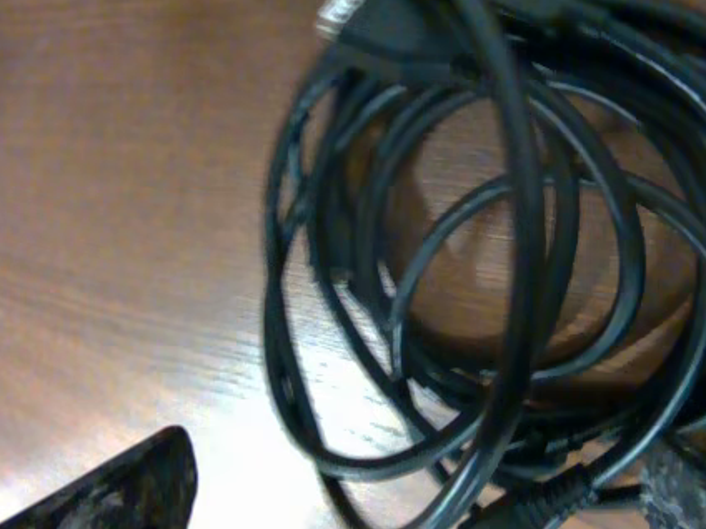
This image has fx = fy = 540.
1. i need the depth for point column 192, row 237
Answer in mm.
256mm.
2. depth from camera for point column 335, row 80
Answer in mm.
174mm.
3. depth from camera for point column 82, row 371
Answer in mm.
The depth is 366mm.
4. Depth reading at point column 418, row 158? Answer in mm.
Point column 418, row 158 sits about 169mm away.
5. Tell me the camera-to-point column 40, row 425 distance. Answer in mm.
Roughly 437mm from the viewpoint.
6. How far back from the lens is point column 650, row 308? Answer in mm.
Its depth is about 133mm.
